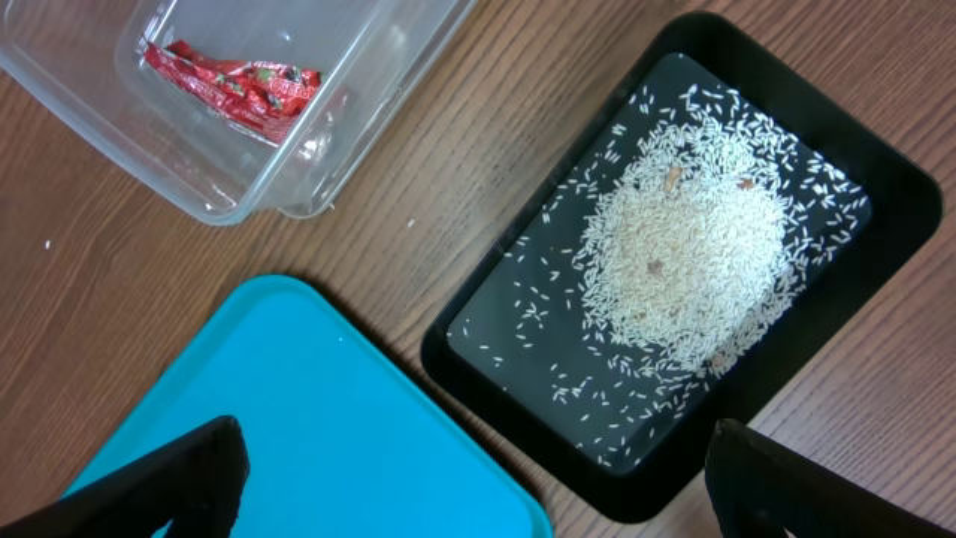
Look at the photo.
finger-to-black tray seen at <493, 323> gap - 0.249 meters
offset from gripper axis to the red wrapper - left by 0.160 meters; up by 0.050 meters
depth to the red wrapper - 0.314 meters
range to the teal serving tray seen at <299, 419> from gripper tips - 0.319 meters
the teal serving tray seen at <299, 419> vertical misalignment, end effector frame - down by 0.190 meters
